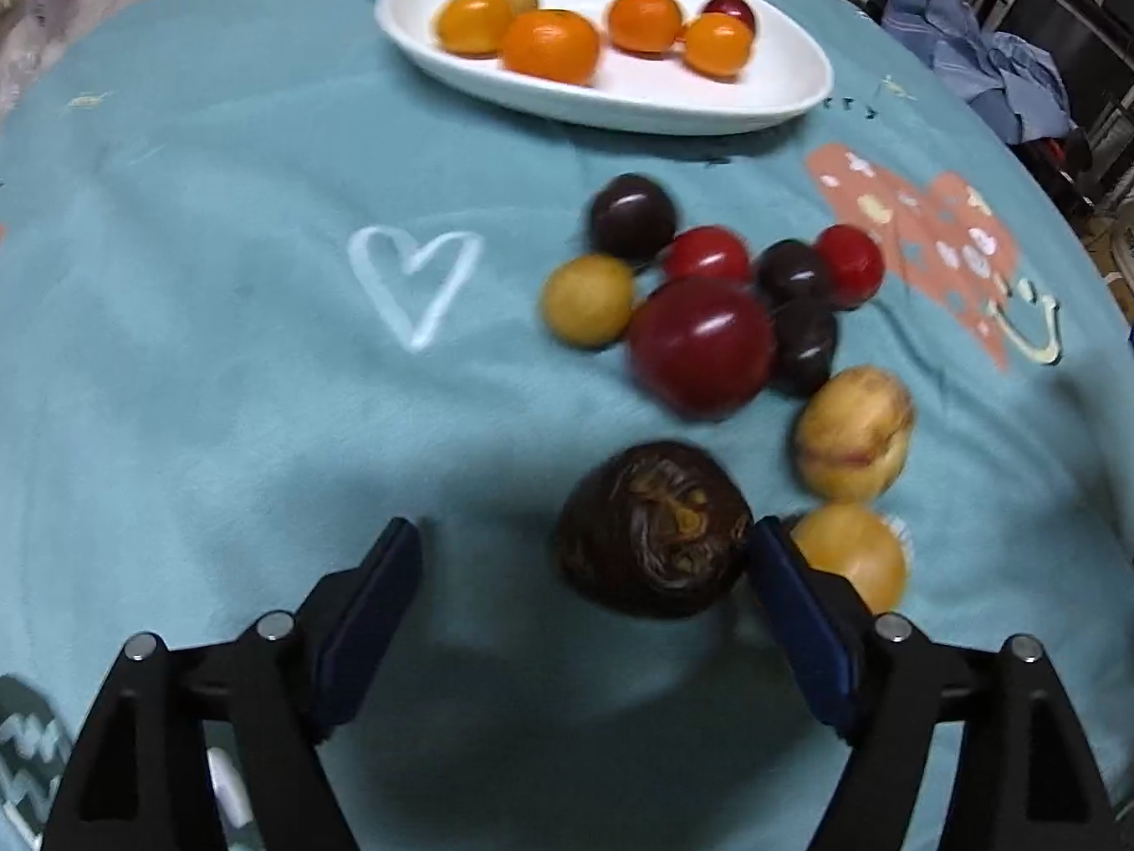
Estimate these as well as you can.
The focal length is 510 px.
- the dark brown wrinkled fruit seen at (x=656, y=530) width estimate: 4.5 cm
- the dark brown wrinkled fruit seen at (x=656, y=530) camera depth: 11.0 cm
